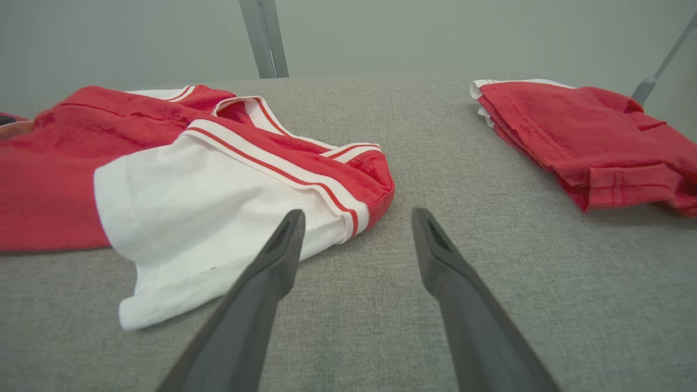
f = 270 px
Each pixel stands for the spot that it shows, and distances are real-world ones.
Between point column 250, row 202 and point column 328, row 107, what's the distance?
154 mm
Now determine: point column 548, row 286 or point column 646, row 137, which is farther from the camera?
Point column 646, row 137
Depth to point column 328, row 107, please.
279 mm
